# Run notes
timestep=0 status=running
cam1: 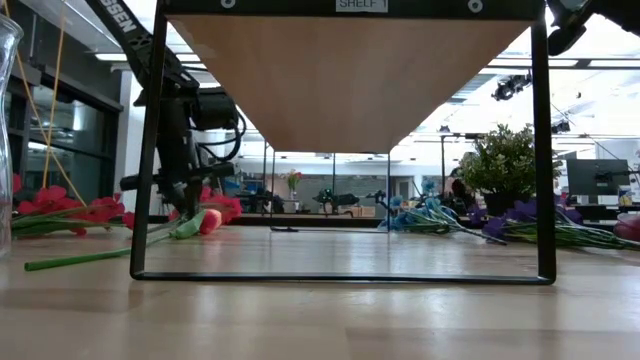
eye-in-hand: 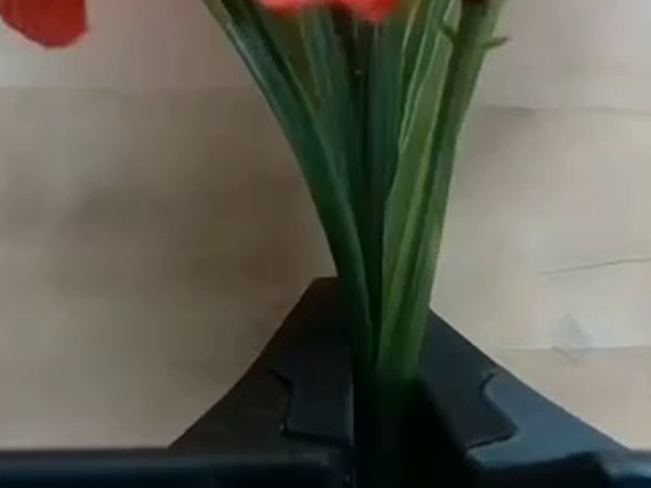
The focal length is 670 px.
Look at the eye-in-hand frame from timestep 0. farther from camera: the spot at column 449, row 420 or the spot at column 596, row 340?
The spot at column 596, row 340
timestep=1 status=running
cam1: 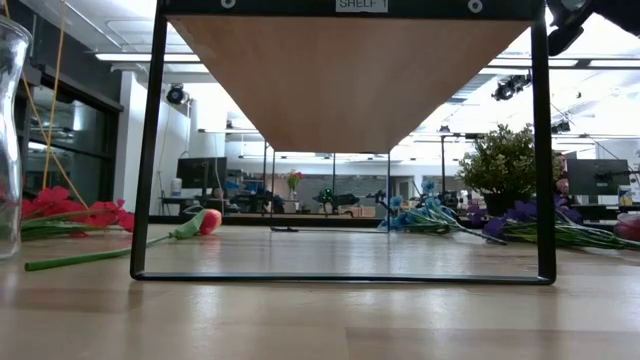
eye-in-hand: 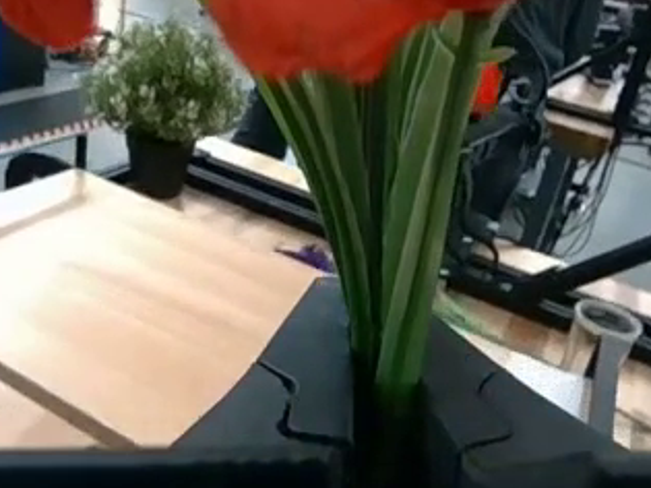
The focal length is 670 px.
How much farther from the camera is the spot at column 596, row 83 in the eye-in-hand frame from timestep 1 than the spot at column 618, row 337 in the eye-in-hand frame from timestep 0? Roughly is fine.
191 centimeters
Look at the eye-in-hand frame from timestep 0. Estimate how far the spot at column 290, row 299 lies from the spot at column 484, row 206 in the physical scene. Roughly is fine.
Roughly 4 centimeters
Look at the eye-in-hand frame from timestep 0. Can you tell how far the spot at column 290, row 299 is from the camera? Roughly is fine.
Roughly 12 centimeters
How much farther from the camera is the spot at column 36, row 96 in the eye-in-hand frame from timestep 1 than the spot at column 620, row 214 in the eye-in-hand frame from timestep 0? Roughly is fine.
337 centimeters
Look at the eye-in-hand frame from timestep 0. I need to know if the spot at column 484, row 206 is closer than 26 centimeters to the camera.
Yes
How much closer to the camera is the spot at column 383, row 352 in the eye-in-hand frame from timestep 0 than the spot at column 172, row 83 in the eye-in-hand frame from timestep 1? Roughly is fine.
64 centimeters
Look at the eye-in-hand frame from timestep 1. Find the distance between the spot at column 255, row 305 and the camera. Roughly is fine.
Roughly 40 centimeters
